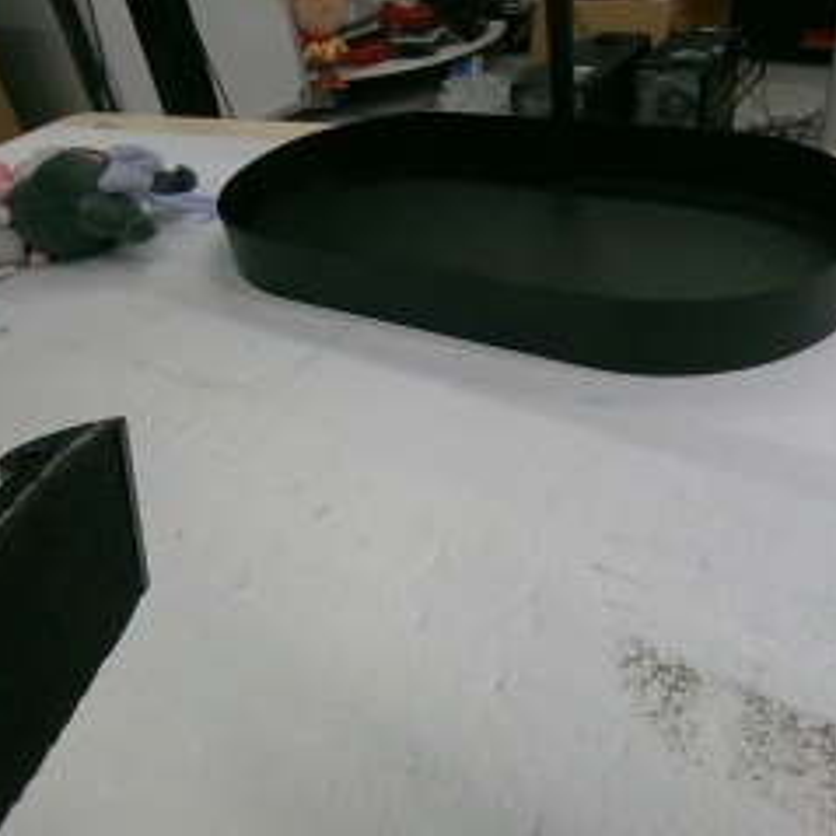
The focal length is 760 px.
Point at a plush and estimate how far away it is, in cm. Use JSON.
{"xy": [40, 215], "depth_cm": 38.9}
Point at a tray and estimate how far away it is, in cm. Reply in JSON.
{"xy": [624, 250], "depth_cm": 33.3}
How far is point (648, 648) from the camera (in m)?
0.179
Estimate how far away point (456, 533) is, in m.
0.216
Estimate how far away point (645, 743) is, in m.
0.162
